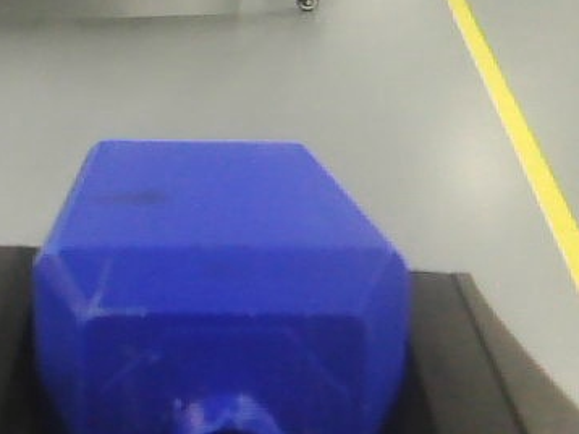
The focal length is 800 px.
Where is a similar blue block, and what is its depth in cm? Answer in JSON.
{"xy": [222, 298], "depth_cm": 8.3}
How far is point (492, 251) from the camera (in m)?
1.553
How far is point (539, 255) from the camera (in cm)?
153.6
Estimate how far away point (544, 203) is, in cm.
166.4
